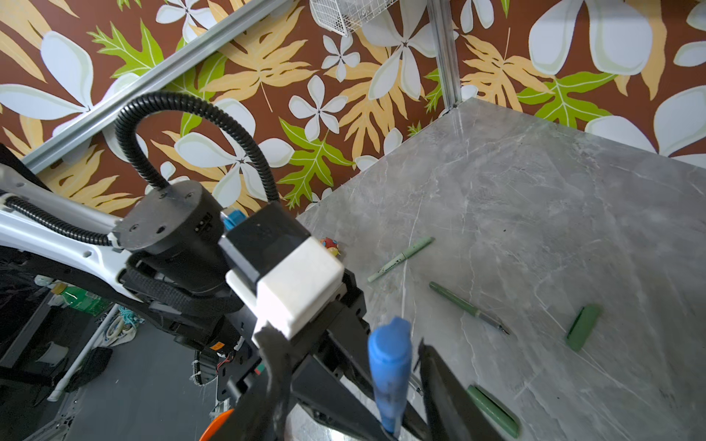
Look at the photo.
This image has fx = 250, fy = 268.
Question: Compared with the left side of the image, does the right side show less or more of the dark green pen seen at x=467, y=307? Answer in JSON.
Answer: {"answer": "more"}

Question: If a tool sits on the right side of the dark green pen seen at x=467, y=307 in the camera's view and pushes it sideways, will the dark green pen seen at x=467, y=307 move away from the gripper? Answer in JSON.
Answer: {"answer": "no"}

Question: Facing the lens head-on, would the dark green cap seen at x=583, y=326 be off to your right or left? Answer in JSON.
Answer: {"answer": "left"}

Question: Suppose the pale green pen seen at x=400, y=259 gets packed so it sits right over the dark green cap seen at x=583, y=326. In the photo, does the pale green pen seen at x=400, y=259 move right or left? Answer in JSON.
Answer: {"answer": "right"}

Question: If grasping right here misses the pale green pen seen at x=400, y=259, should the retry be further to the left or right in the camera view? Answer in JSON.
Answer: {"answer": "right"}

